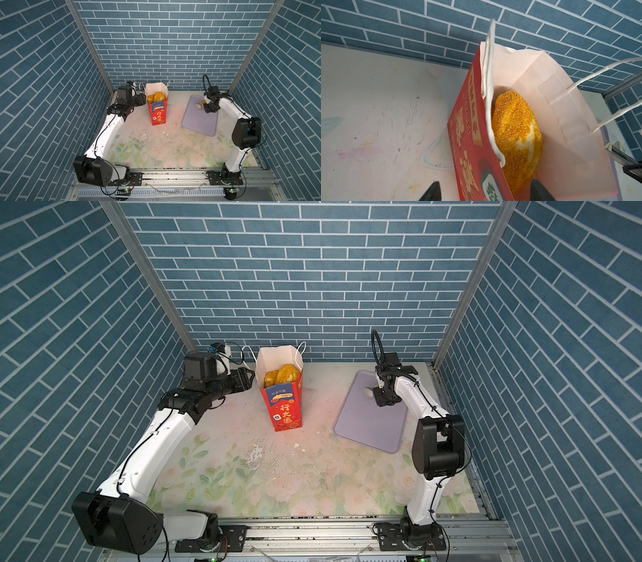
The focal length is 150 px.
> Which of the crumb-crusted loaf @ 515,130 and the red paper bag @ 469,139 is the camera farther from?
crumb-crusted loaf
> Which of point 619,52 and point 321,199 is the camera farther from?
point 619,52
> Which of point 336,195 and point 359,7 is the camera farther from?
point 359,7
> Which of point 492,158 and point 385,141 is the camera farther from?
point 385,141
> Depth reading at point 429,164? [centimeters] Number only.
36.0
